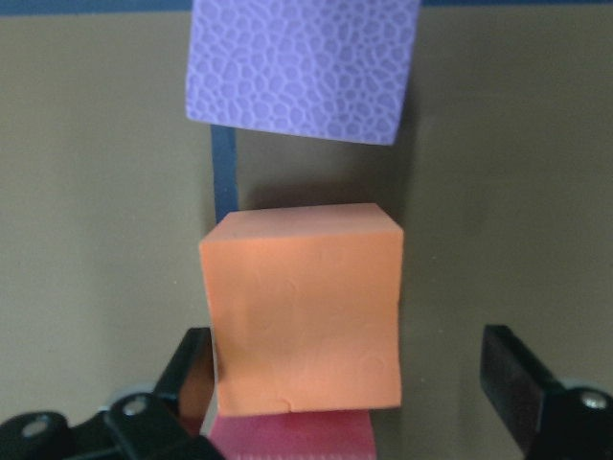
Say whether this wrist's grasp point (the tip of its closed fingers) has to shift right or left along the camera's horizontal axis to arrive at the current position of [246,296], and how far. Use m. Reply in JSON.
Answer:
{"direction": "left", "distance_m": 0.032}

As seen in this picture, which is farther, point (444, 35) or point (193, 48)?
point (444, 35)

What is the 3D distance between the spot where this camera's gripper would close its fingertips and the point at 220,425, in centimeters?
5.8

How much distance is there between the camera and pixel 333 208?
182 mm

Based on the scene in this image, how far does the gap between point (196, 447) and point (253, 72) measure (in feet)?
0.299

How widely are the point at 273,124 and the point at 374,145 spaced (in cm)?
7.3

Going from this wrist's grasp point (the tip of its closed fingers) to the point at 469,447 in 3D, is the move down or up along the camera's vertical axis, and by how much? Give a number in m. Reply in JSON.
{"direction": "down", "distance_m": 0.068}

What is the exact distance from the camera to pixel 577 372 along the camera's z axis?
0.210 meters

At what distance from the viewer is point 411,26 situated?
0.391 ft

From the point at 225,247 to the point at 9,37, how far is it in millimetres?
136

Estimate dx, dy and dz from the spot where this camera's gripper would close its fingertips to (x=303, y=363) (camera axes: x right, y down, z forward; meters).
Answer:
(-0.015, 0.004, -0.018)

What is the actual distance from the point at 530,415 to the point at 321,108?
96 millimetres

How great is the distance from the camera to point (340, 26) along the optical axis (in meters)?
0.119

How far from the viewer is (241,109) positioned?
0.123 meters

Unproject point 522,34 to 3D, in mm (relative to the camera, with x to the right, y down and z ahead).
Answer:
(83, -77, 179)

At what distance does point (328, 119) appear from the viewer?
4.90 inches

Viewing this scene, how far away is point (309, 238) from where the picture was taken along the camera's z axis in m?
0.132

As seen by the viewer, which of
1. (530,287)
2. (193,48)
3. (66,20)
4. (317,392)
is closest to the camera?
(193,48)

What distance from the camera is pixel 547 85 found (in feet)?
0.600

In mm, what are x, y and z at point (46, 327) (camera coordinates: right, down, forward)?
(-123, 46, 206)

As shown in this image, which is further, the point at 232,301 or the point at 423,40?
the point at 423,40

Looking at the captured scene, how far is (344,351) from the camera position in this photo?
0.140 meters

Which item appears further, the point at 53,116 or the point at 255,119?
the point at 53,116

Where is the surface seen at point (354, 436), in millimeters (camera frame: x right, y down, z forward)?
(14, 74, 160)

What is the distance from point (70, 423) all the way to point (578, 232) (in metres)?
0.252

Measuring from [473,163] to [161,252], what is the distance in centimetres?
14.0

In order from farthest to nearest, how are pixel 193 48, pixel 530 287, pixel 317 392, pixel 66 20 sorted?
pixel 530 287 → pixel 66 20 → pixel 317 392 → pixel 193 48
